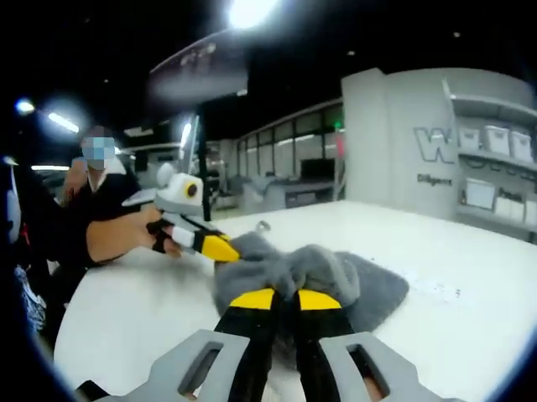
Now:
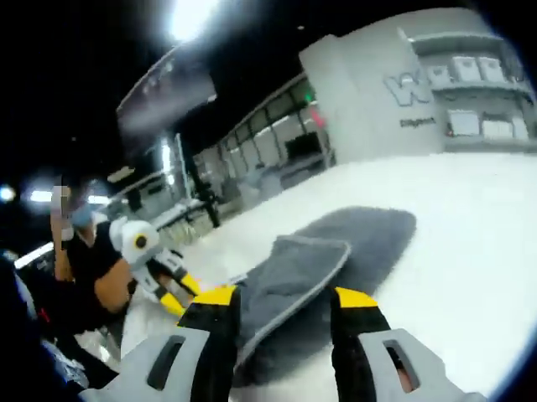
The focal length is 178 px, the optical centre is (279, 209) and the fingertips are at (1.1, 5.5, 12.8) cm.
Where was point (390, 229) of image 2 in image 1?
[386, 284]
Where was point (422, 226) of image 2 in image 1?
[414, 291]
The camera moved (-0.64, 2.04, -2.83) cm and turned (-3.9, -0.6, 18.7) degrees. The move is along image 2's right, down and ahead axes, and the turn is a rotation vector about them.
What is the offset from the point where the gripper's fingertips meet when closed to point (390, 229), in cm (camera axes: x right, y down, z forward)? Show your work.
Match in image 1: (386, 284)
Lens distortion: too large to triangulate
Estimated depth ≈ 22.8 cm
Right of the camera ≈ 16.7 cm
Down from the camera ≈ 3.1 cm
Offset = (right, down, depth) - fingertips = (16.7, 3.1, 22.8) - (1.1, 5.5, 12.8) = (15.6, -2.4, 10.0) cm
Is that point where the fingertips would close? no
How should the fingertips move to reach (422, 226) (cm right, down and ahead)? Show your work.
Match in image 1: (414, 291)
Lens distortion: too large to triangulate
Estimated depth ≈ 22.0 cm
Right of the camera ≈ 23.3 cm
Down from the camera ≈ 2.8 cm
Offset = (right, down, depth) - fingertips = (23.3, 2.8, 22.0) - (1.1, 5.5, 12.8) = (22.2, -2.7, 9.2) cm
Is that point where the fingertips would close? no
